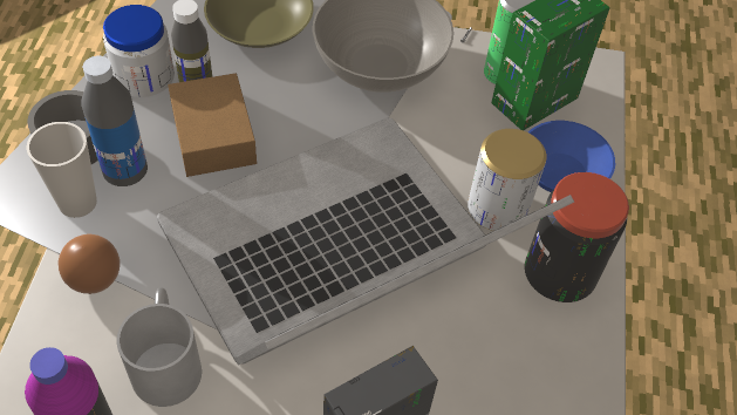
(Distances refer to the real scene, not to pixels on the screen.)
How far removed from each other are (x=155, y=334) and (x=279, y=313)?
136mm

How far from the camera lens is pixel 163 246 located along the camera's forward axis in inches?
40.81

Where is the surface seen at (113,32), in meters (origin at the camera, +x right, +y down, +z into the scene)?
(-0.320, -0.219, 1.108)

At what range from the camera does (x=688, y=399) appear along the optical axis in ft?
5.604

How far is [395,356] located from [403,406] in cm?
4.3

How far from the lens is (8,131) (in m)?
2.014

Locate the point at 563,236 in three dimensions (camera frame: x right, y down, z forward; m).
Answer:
(0.201, 0.030, 0.929)

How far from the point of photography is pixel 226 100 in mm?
1118

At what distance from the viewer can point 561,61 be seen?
1.107m

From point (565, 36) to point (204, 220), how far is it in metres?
0.479

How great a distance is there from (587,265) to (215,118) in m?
0.479

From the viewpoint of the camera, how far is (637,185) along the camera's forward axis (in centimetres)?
201.4

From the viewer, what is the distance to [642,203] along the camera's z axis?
198.5cm

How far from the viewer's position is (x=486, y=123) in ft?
3.873

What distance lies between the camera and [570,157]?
1148 millimetres

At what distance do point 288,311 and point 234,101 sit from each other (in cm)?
29.5

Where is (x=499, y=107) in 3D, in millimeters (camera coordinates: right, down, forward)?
(174, -132, 1190)

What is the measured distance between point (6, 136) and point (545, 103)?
135.1 cm
